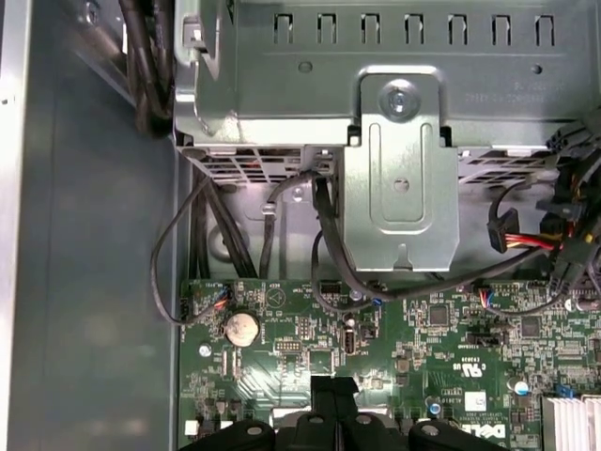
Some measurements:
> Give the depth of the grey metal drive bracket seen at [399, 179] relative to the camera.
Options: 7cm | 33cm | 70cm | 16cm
16cm
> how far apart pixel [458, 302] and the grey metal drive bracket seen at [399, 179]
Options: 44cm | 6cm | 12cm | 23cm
12cm
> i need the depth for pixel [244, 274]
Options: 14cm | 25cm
25cm
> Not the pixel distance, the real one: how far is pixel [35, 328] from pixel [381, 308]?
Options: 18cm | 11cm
18cm
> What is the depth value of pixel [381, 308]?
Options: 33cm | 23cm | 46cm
23cm
